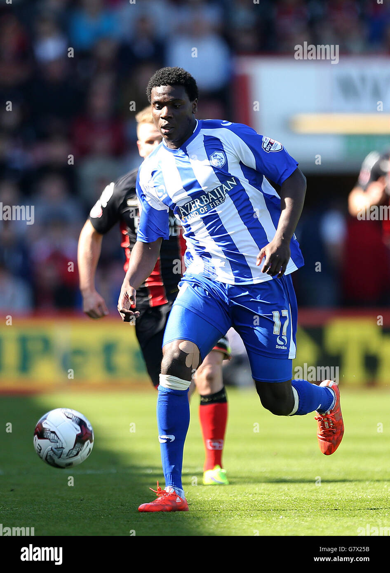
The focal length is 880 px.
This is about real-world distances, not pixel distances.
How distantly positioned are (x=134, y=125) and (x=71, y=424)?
32.7 feet

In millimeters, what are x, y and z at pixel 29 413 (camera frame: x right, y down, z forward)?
(-1870, 1429, 9914)

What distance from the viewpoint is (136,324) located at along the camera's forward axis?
19.7 feet

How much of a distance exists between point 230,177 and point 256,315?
0.77 m

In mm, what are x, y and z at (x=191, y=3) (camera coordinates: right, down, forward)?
(-70, -5053, 15680)

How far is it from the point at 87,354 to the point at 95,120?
442cm

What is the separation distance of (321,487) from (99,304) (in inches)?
74.0

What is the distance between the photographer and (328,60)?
15414mm

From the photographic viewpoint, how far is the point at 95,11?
15.4m

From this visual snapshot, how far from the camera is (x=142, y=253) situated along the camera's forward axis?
504 centimetres

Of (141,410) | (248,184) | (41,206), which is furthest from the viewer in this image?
(41,206)

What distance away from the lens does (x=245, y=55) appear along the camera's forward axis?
15195 millimetres

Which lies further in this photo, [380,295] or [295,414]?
[380,295]

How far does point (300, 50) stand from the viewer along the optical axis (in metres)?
15.4

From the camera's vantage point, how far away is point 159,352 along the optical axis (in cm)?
592

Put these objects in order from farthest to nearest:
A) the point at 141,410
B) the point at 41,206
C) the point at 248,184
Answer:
the point at 41,206, the point at 141,410, the point at 248,184

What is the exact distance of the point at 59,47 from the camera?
584 inches

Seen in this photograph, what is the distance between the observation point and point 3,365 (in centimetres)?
1229

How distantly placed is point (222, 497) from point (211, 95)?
10.9 metres

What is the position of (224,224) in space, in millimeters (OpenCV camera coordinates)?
(164, -339, 4812)

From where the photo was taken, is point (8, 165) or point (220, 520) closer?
point (220, 520)

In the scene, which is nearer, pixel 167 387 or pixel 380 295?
pixel 167 387
